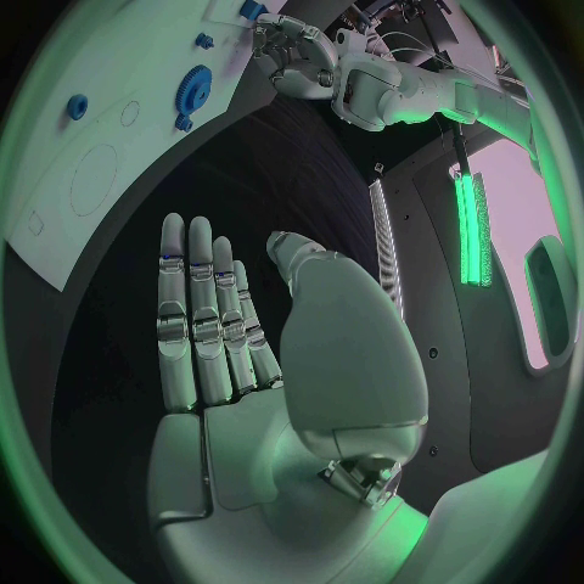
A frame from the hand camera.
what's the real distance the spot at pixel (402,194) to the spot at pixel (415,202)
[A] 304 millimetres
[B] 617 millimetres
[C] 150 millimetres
[A] 304 millimetres
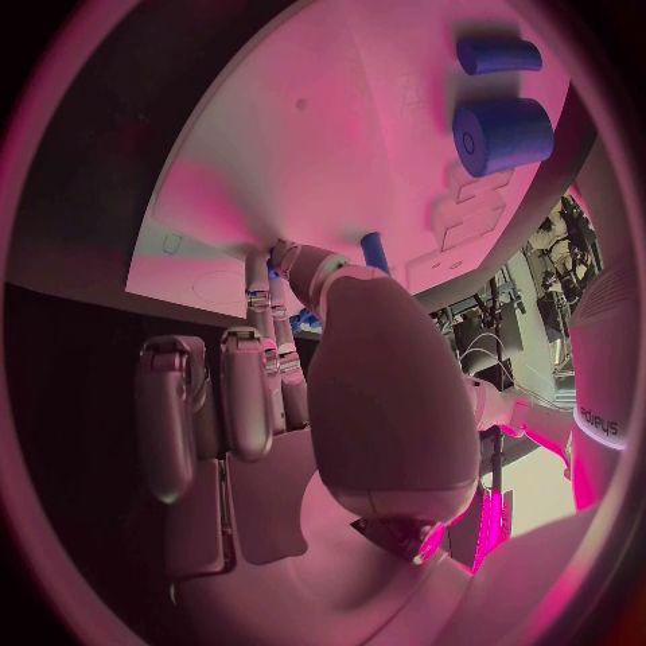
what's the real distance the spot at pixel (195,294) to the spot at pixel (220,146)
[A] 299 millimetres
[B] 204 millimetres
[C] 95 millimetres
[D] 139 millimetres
[D] 139 millimetres
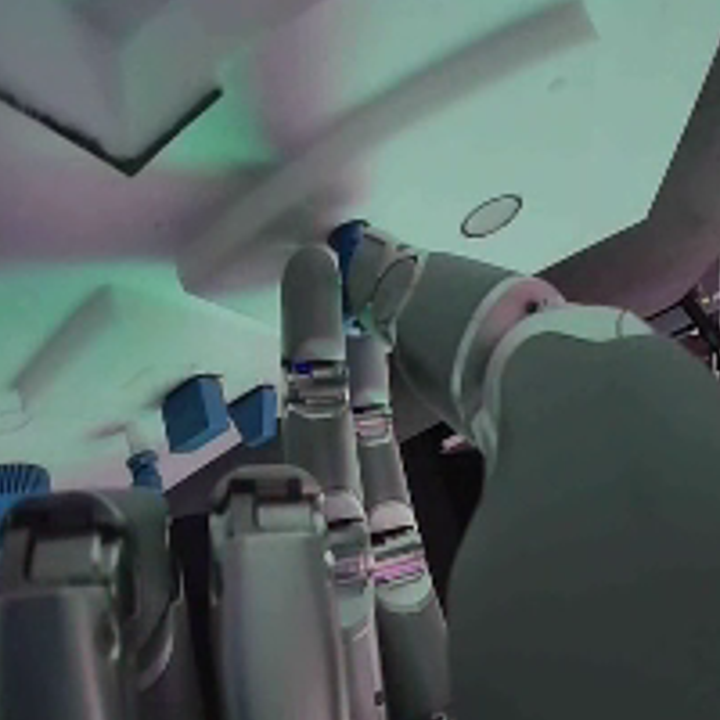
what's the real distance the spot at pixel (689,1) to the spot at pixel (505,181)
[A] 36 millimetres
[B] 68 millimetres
[B] 68 millimetres
